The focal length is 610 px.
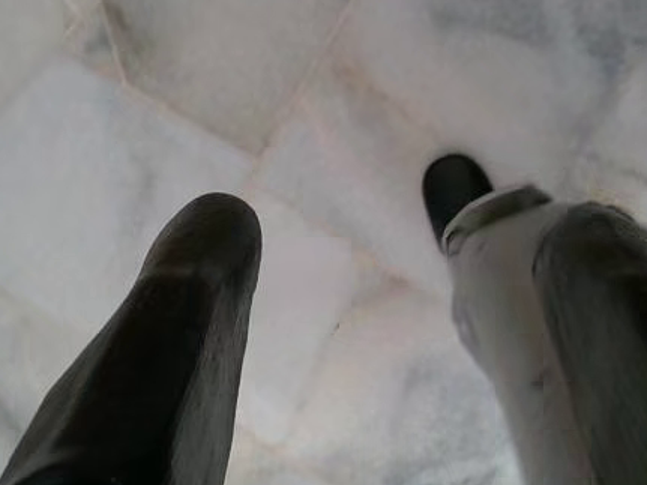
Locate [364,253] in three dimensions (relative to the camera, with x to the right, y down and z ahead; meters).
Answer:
(0.043, 0.011, 0.638)

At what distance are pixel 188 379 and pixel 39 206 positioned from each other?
2.320 feet

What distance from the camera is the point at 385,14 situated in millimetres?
592

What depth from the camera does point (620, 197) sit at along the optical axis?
1.925ft

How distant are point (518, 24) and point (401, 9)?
0.115 m

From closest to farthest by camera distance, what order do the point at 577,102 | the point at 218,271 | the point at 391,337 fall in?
the point at 218,271
the point at 577,102
the point at 391,337

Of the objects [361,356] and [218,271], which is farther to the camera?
[361,356]

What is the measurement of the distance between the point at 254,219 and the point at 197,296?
0.033 metres

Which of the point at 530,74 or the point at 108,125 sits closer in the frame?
the point at 530,74

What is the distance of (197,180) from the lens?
2.157 ft

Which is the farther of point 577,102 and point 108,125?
point 108,125

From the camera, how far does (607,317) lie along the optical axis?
3.03 inches

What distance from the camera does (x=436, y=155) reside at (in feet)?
1.996

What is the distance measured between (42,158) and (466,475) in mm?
578

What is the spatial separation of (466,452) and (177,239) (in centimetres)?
63.3

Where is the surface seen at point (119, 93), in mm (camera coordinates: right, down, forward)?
(-218, -159, 656)

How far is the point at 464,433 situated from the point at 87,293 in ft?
1.457

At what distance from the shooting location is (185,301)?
0.071 meters

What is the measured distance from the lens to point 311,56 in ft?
2.008

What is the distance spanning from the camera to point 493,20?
57.5 centimetres

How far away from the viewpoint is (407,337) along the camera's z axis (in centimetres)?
64.4

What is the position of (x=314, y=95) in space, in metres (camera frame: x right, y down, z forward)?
(-0.009, -0.151, 0.618)

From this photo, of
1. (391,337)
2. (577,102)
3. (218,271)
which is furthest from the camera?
(391,337)
